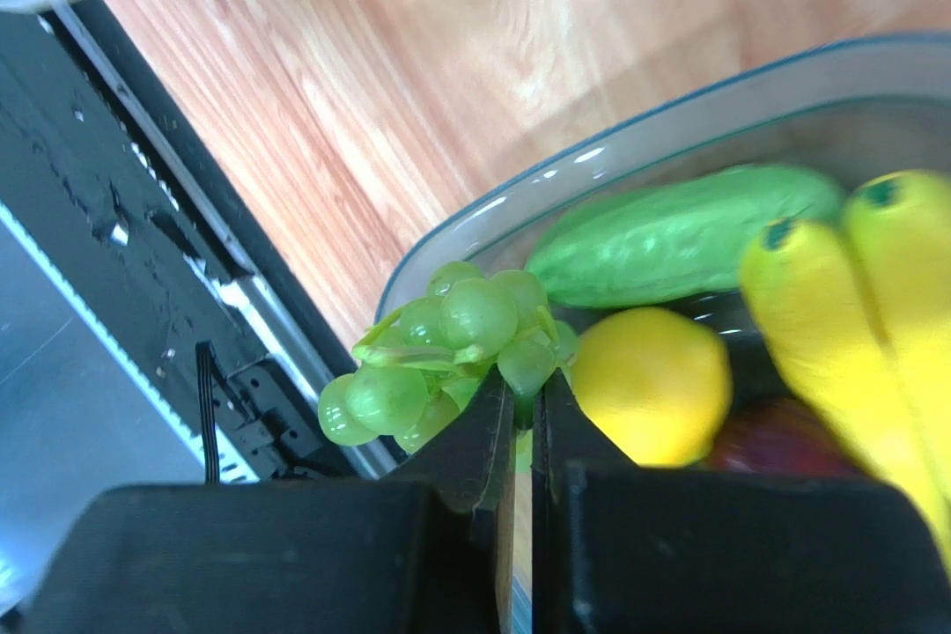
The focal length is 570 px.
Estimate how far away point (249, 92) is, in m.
0.282
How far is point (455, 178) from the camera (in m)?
0.271
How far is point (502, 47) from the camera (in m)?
0.242
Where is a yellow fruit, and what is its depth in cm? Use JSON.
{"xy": [652, 375], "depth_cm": 21.6}
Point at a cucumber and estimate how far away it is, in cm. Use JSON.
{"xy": [644, 247], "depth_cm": 21.4}
